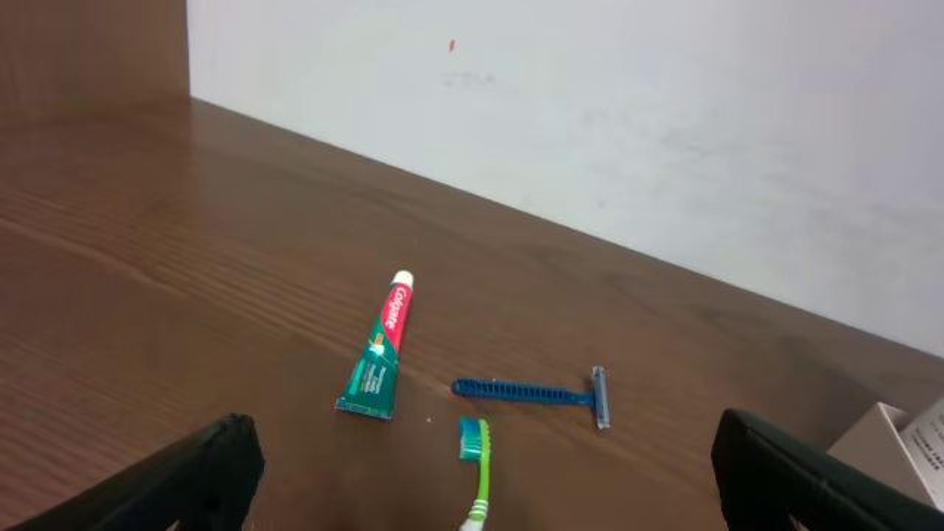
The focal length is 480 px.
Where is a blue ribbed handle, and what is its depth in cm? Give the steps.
Pixel: (469, 388)
Endpoints: (452, 386), (593, 398)
Size in pixels = sqrt((593 - 452)^2 + (398 - 386)^2) = 142 px
Actual size ≈ 10.6 cm
Depth = focal length * actual size / size in pixels = 480 * 10.6 / 142 = 35.8 cm
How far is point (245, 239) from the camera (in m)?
0.422
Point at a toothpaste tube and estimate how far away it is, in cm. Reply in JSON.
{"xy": [365, 398], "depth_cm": 29.6}
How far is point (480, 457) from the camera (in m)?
0.285
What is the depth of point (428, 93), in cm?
58.6
